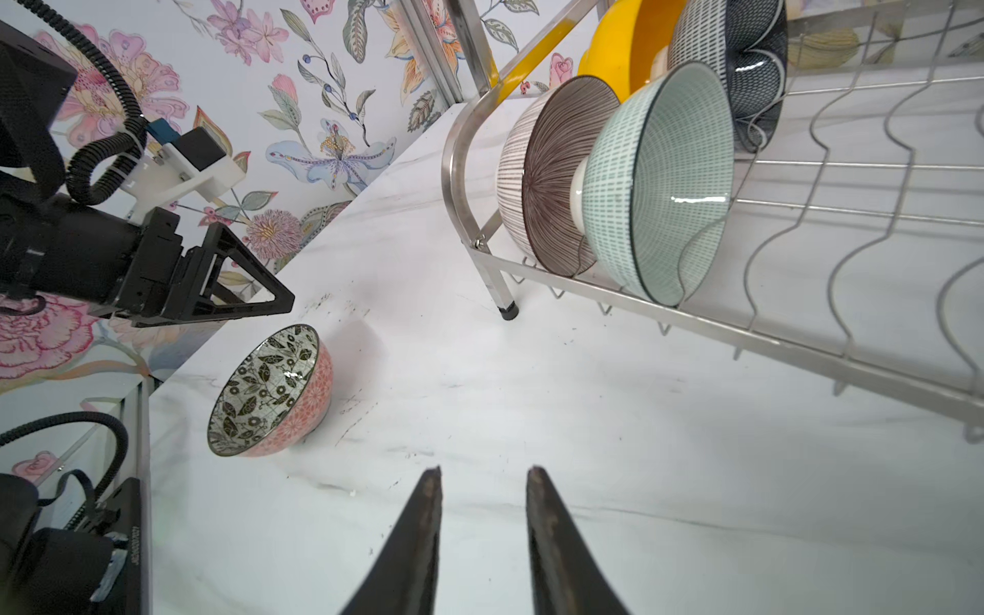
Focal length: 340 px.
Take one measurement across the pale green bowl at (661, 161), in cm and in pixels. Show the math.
Actual size: about 11.3 cm
Edge pixels: (613, 277), (719, 80)
Apparent size = sqrt((719 - 613)^2 + (277 - 80)^2) = 224 px
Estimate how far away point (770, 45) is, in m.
0.25
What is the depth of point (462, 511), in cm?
22.7
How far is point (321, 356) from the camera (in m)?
0.30
